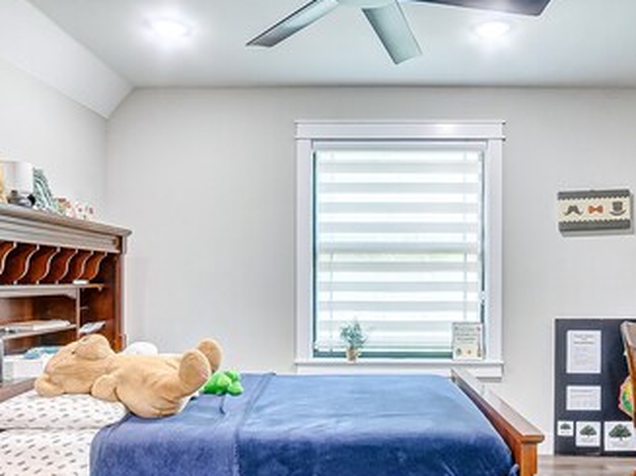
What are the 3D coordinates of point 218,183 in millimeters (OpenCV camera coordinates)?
(-729, -393, 4507)

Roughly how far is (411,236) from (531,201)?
898 millimetres

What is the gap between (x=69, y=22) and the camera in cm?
334

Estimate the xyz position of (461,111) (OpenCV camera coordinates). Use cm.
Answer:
(104, -91, 450)

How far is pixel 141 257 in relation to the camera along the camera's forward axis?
449cm

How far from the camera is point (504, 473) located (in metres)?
2.27

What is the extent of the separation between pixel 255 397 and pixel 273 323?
1529 millimetres

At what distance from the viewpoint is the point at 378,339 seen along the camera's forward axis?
14.8ft

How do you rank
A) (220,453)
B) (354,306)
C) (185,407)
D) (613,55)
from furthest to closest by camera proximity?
(354,306) > (613,55) > (185,407) > (220,453)

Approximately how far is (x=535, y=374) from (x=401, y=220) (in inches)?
57.7

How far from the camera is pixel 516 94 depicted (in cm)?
451

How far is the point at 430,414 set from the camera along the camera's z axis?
8.36ft

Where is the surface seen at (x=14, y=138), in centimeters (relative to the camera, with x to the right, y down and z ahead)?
(-166, -54, 335)

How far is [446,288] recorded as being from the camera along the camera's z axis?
4.51 meters

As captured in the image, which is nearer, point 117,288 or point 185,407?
point 185,407

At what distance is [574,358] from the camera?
4384mm

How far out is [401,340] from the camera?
4504mm

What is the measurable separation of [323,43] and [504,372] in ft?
8.49

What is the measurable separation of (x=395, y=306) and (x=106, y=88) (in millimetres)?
2552

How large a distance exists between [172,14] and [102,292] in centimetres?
180

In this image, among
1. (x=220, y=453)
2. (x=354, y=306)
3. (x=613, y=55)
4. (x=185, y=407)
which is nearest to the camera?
(x=220, y=453)

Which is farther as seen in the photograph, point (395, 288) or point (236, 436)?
point (395, 288)

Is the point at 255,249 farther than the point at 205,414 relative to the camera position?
Yes
